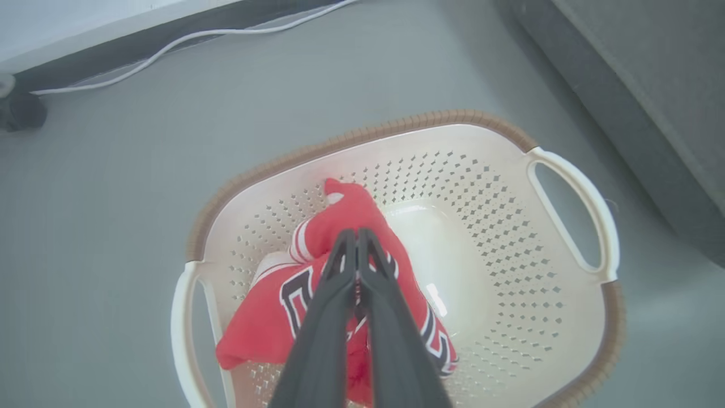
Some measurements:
Q1. Tell me the depth offset from the spot at pixel (529,260) to the spot at pixel (205,44). I need it in centimetres. No need to be exact. Return JSON.
A1. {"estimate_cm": 19}

Q2. Give me the depth of the basket at (487,266). I need it in centimetres. No need to be exact. Return JSON.
A2. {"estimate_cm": 29}

Q3. How far away does the spot at pixel (599,157) sit from the point where this was shot? I need it in centimetres. No need to be exact. Return JSON.
A3. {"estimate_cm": 40}

Q4. Depth to the spot at pixel (402,33), please. I need it in centimetres. No need to be exact. Return JSON.
A4. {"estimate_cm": 46}

Q5. the spot at pixel (158,335) or the spot at pixel (470,134) nearer to camera
Return JSON.
A5. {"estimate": "spot at pixel (470,134)"}

